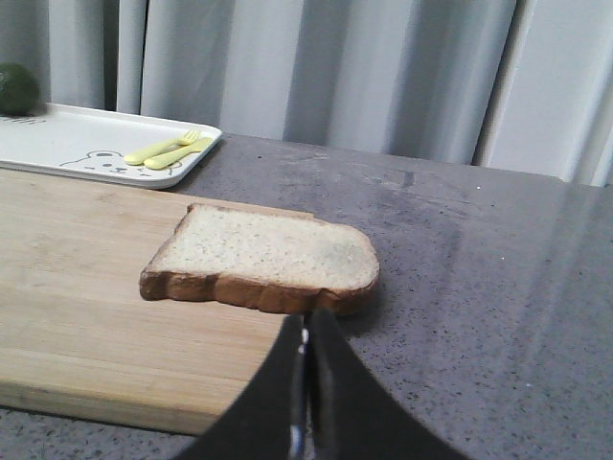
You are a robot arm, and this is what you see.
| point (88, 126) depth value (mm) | 639 |
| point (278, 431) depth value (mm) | 66 |
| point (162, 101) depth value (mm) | 727 |
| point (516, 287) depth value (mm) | 374 |
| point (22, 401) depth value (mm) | 203 |
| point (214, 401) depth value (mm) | 204 |
